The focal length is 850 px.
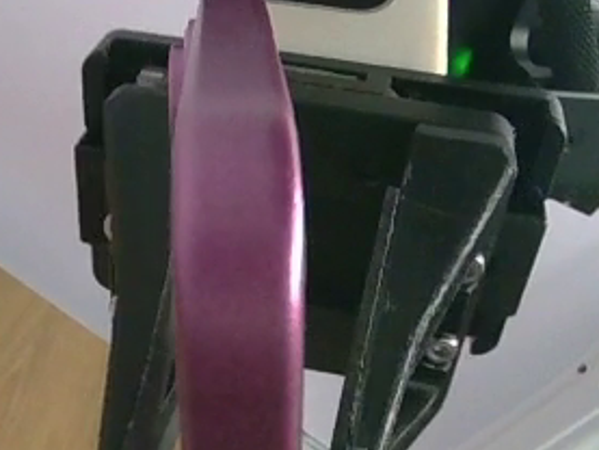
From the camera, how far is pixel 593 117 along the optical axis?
258 mm

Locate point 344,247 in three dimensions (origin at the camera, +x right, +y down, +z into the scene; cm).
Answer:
(0.9, 0.5, 18.4)

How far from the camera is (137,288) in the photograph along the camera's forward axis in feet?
0.456

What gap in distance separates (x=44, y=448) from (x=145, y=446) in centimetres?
48.4

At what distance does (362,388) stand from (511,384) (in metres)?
0.735

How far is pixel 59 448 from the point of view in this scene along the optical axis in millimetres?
583

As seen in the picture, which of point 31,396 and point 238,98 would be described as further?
point 31,396

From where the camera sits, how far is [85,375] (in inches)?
26.35

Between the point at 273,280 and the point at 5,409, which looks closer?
the point at 273,280

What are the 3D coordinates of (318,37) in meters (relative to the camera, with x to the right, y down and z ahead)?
(0.004, -0.044, 0.206)

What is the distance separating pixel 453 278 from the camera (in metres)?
0.145

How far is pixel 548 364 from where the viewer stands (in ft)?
2.698

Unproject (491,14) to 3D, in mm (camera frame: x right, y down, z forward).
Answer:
(56, -61, 258)

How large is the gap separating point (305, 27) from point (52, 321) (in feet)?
1.799

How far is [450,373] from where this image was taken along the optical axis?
18.1cm

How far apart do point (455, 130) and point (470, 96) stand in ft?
0.070

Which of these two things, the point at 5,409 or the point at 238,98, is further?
the point at 5,409

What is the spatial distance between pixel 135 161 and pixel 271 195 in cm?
10.9

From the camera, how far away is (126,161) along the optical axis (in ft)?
0.501

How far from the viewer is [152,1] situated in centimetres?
68.4

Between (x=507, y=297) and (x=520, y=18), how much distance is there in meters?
0.091
